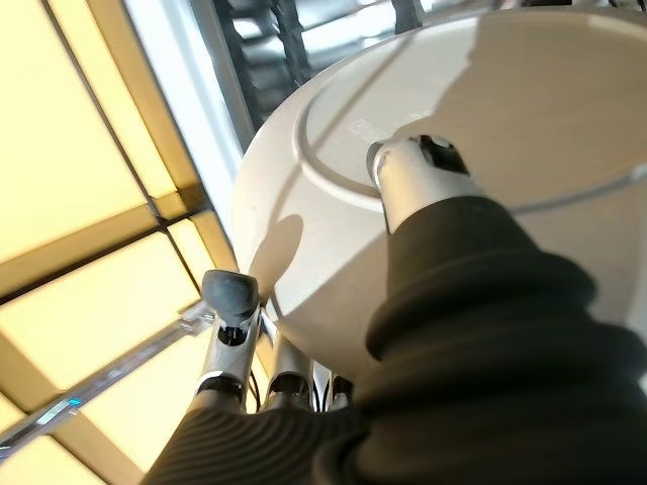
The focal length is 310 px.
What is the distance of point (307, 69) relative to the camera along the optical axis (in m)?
0.331

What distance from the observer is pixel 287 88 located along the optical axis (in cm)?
33.2

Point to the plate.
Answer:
(526, 110)
